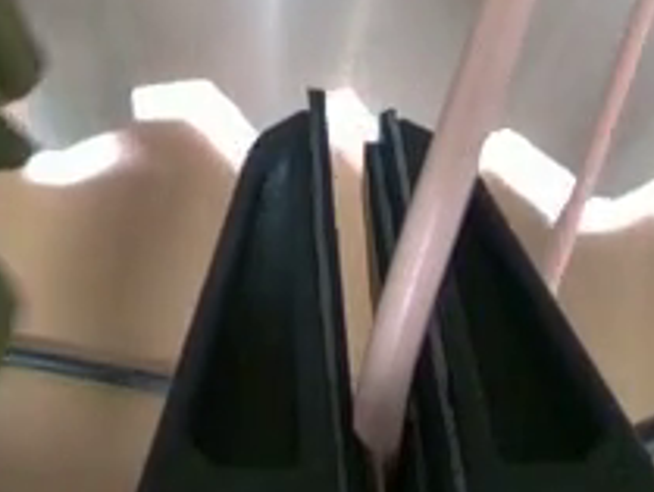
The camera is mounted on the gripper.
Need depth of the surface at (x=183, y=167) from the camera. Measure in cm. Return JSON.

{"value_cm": 103.3}

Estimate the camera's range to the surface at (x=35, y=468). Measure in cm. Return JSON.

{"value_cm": 93.8}

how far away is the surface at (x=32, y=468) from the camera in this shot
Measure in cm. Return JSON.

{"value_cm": 93.7}

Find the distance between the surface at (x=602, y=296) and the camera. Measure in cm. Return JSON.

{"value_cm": 104.9}

